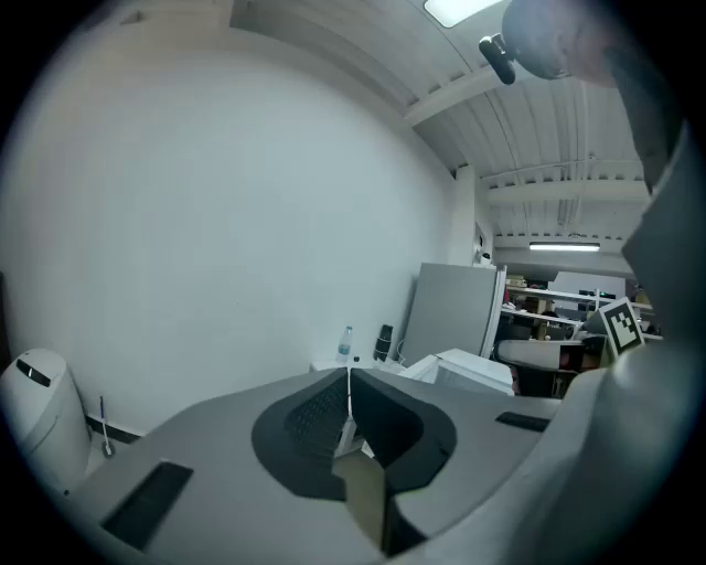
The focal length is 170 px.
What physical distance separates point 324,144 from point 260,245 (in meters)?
0.68

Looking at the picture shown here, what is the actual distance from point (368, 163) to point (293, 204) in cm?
60.0

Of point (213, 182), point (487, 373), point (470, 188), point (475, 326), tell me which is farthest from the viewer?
point (470, 188)

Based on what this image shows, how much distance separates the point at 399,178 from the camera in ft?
3.65

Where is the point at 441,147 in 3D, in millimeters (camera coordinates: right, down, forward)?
(1010, -1552, 1458)

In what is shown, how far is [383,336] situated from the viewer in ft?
3.50

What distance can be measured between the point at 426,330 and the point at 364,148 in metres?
1.27

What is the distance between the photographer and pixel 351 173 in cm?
88.9

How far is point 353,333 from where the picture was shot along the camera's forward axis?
0.99m

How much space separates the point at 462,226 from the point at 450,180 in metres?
0.59

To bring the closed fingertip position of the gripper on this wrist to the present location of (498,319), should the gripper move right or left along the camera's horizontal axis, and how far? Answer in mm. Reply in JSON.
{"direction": "right", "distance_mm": 771}

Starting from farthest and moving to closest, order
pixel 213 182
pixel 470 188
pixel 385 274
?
1. pixel 470 188
2. pixel 385 274
3. pixel 213 182

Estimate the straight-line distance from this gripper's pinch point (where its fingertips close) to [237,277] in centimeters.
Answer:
73.1

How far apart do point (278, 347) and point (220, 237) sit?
0.57 meters

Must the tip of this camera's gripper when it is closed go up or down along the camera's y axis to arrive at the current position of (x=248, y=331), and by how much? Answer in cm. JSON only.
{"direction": "down", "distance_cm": 17.0}

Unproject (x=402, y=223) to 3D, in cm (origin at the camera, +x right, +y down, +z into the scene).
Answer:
(35.6, -43.4, 115.3)

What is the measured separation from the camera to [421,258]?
4.324 feet

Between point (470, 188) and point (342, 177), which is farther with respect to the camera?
point (470, 188)

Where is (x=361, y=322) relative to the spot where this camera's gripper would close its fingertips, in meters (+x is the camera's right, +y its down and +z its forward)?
(0.041, 0.197, 0.909)

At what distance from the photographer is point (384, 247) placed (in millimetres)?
1073

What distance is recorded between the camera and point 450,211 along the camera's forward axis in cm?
158.5

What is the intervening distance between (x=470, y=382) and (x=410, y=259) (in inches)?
36.76

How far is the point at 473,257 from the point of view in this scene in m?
1.46

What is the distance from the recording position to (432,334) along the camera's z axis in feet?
3.20

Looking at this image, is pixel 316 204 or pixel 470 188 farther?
pixel 470 188

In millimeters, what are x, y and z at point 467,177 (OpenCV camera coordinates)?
(1346, -1253, 1548)

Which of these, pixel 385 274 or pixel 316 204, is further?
pixel 385 274
